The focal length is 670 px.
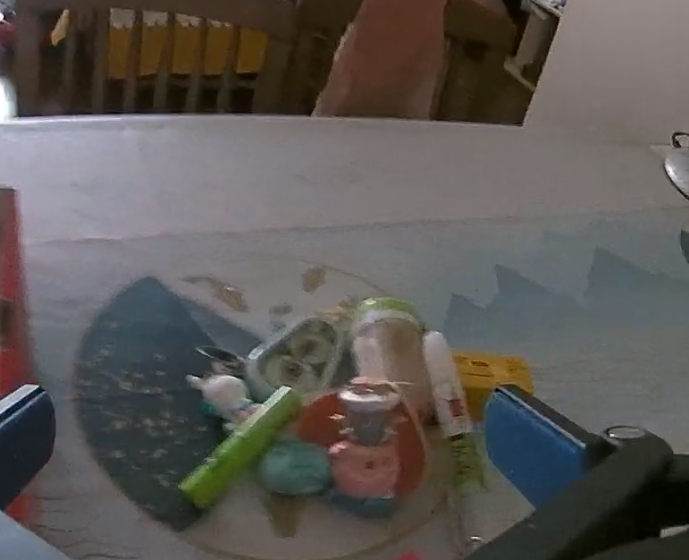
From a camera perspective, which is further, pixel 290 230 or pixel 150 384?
pixel 290 230

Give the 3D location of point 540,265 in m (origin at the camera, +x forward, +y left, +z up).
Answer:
(0.573, -0.172, 0.011)

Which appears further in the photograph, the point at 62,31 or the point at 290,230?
the point at 62,31

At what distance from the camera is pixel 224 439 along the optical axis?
362 millimetres

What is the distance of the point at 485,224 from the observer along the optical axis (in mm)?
602

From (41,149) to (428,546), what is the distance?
443mm

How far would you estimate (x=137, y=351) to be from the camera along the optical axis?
15.54 inches

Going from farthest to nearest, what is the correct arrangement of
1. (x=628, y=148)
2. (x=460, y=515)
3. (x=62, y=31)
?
(x=62, y=31)
(x=628, y=148)
(x=460, y=515)

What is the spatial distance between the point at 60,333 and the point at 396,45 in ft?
3.042

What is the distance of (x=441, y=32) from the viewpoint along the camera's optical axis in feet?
3.835

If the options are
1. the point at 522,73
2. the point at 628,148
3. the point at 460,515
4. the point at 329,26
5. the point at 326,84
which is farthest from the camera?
the point at 522,73

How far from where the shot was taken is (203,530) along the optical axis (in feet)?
1.038

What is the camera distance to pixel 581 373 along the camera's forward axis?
0.477 metres

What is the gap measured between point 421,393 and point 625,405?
187mm

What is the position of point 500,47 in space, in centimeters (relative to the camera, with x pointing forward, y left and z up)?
(120.8, -30.7, 43.7)

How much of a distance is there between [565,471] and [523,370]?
325 millimetres

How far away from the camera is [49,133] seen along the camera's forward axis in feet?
1.813

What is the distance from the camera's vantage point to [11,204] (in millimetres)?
309

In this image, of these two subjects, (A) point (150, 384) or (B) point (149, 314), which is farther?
(B) point (149, 314)

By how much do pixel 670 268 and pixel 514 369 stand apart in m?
0.319

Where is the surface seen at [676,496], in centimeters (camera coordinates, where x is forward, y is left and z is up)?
(8.5, -4.9, -3.2)

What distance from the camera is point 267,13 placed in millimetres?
970

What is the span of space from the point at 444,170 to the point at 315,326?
300 millimetres
